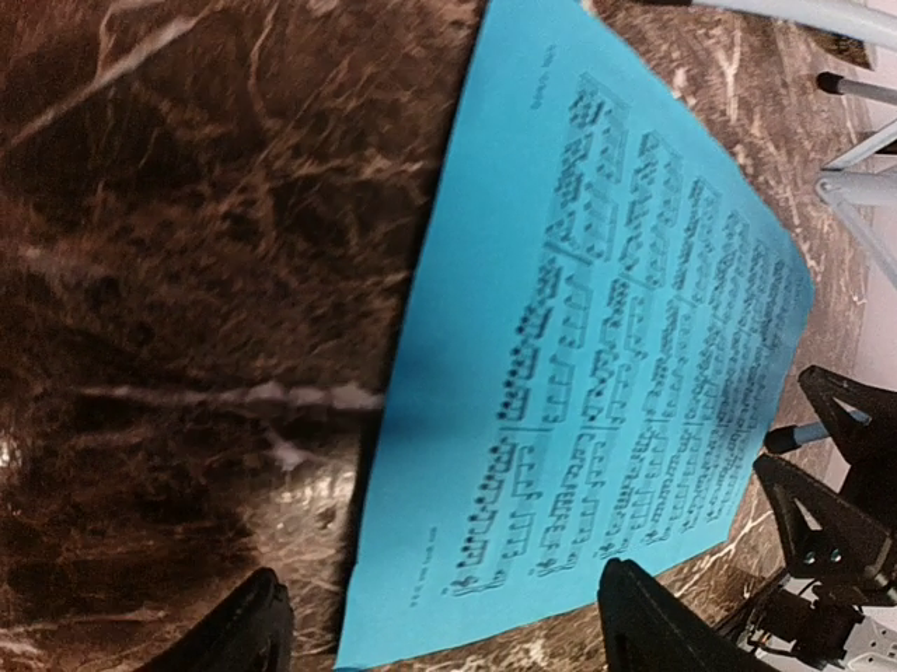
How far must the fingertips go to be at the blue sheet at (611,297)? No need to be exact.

Around 106 mm, I'd say.

